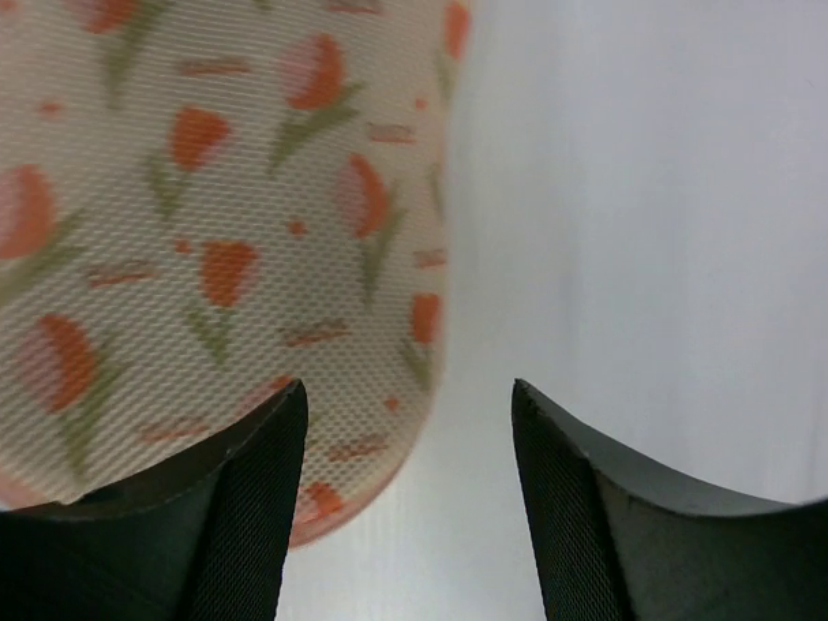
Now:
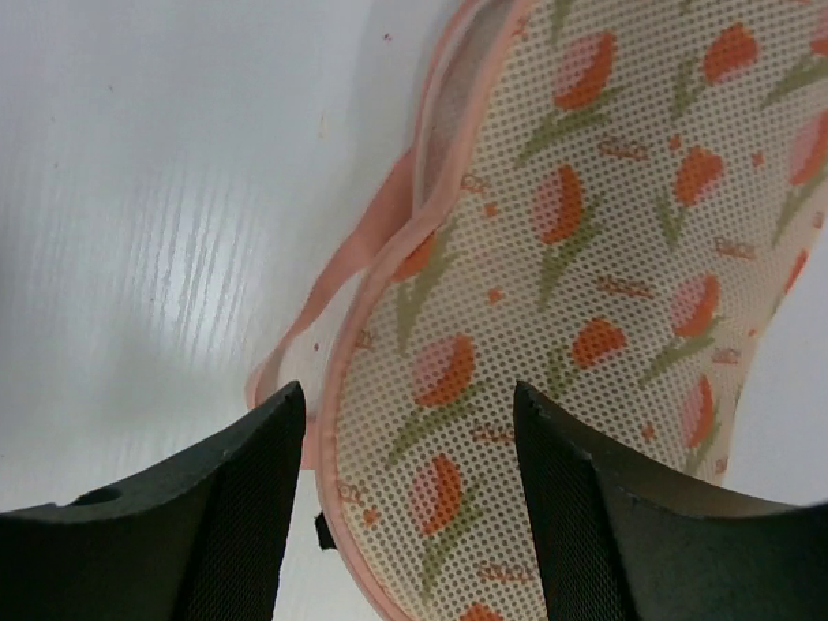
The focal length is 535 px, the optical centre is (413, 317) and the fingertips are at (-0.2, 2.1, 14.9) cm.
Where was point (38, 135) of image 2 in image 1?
out of view
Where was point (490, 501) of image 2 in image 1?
[130, 353]
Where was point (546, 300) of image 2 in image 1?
[118, 101]
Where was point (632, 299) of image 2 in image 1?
[224, 77]
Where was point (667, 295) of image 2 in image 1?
[269, 64]
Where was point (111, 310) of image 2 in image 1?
out of view
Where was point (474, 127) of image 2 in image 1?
out of view
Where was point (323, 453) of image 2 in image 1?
out of view
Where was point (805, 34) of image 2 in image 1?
out of view
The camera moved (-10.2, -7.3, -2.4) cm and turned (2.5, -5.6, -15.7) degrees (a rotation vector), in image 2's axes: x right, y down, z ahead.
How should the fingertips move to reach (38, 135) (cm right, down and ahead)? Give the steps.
In image 1: out of view, so can't triangulate
Estimated depth ~ 21.2 cm
Right of the camera ~ -15.1 cm
Down from the camera ~ -7.3 cm
From the fingertips = (right, down, depth) - fingertips = (-15.1, -7.3, 21.2) - (-0.2, 2.1, 14.9) = (-14.9, -9.4, 6.3) cm
Would closing now pinch that exact spot? no
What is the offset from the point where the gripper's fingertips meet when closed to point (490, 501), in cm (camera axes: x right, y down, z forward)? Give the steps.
In image 1: (130, 353)
Lens distortion: small
With the camera's turn undone = (130, 353) rotated by (-2.5, 5.6, 15.7) degrees = (191, 306)
Shift in x = 191 - 490 = -299 px
Pixels from centre = 191 - 413 = -222 px
Depth = (focal length * move right - pixels from centre * move ahead) / shift = (535 * (-10.2) - (-222) * (-2.4)) / (-299) = (-5457 - 532.8) / (-299) = -5989.8 / (-299) = 20.0 cm
Right of the camera = (x - centre x) * depth / focal length = (490 - 413) * 20.0 / 535 = 2.9 cm
Down from the camera = (y - centre y) * depth / focal length = (501 - 317) * 20.0 / 535 = 6.9 cm
From the fingertips = (right, down, depth) - fingertips = (2.9, 6.9, 20.0) - (-0.2, 2.1, 14.9) = (3.1, 4.8, 5.1) cm
Would closing now pinch that exact spot? no
